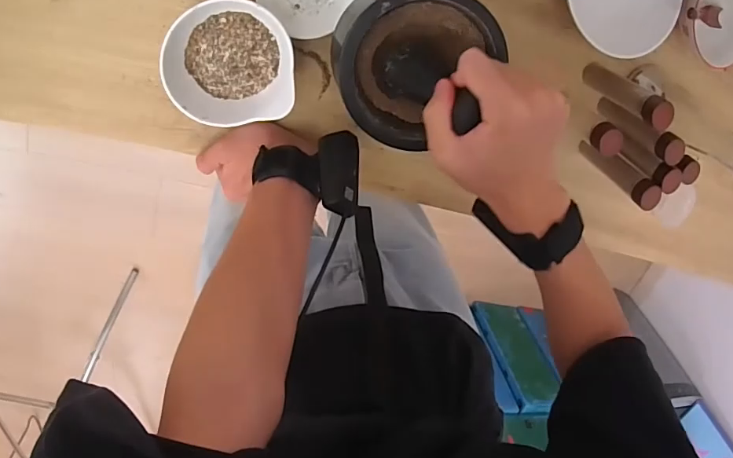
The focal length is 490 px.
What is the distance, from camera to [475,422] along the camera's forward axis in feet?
1.480

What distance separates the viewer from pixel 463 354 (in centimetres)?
50.6

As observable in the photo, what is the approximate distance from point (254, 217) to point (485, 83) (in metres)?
0.192

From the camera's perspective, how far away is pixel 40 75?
0.379 meters

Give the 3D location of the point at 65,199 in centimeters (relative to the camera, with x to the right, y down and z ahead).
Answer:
(-89.2, -9.1, 123.6)

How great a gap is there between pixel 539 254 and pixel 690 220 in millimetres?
523

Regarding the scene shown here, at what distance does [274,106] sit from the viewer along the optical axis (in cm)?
40.1

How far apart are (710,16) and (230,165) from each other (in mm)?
572

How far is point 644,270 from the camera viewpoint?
1885 mm

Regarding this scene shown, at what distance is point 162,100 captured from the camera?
41.8cm

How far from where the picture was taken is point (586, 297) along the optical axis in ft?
1.207

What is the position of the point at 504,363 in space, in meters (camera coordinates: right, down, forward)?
(0.460, 0.447, 1.526)

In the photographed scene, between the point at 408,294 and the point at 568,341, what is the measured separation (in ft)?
0.700

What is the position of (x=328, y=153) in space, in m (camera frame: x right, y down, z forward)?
(-0.033, -0.065, 0.414)

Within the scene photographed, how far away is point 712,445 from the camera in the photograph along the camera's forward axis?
49.84 inches

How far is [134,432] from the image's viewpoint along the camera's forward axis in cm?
19.2
